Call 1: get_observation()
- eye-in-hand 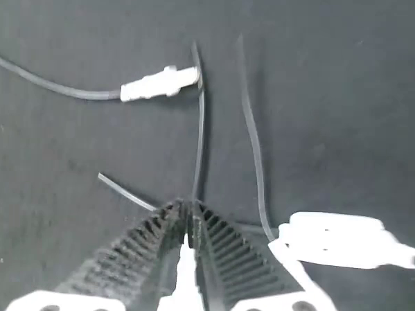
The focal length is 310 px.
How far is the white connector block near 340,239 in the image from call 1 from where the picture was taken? 0.184 metres
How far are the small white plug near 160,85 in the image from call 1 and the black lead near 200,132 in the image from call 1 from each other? 0.041 metres
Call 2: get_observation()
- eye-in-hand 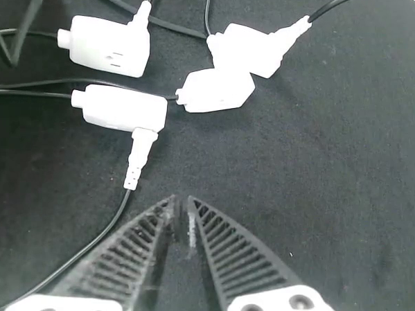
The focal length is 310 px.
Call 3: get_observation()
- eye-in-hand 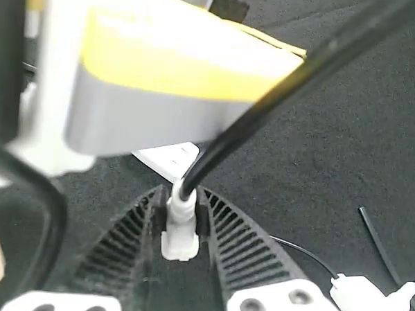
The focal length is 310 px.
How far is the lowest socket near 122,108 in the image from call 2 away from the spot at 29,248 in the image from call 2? 0.091 metres
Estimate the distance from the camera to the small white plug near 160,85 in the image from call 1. 0.208 metres
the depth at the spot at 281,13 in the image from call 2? 0.291 metres
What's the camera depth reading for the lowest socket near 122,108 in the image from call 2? 0.180 metres
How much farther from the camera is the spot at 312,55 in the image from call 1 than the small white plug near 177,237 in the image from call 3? 0.088 metres
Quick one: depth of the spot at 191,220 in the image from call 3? 0.123 metres
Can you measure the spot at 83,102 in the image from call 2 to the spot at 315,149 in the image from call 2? 0.184 metres
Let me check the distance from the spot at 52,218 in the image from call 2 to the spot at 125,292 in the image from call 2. 0.116 metres
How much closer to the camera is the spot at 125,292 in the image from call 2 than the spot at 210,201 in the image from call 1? 0.131 metres
